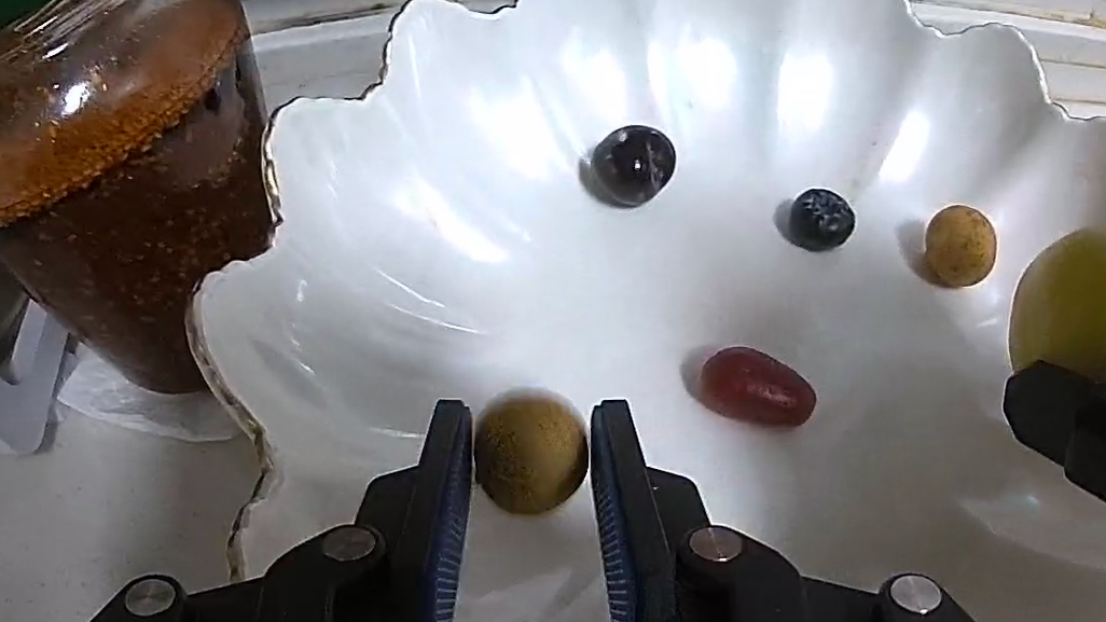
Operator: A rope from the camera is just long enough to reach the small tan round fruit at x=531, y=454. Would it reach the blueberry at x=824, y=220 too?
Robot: no
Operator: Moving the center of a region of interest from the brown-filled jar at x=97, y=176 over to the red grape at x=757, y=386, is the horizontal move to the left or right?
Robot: right
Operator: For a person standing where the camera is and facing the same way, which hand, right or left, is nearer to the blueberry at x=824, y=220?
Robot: right
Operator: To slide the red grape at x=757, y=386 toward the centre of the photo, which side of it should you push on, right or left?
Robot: right
